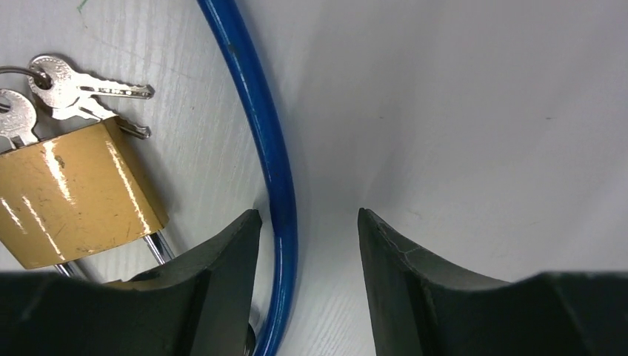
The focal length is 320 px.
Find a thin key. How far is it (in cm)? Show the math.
Location: (18, 120)
Edge pixels: (19, 93), (19, 146)
Size in pixels = 146 - 93 = 53 px
True size ≈ 2.1 cm
Depth = focal length · true size / size in pixels = 320 · 2.1 / 53 = 12.7 cm
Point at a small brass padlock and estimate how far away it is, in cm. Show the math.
Location: (81, 207)
Edge pixels: (54, 138), (92, 253)
Size in pixels = √((92 - 54)² + (253 - 138)²) = 121 px
True size ≈ 5.1 cm
Depth = focal length · true size / size in pixels = 320 · 5.1 / 121 = 13.5 cm
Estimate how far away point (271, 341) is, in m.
0.178
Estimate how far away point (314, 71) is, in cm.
12.9
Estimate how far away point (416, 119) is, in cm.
14.0
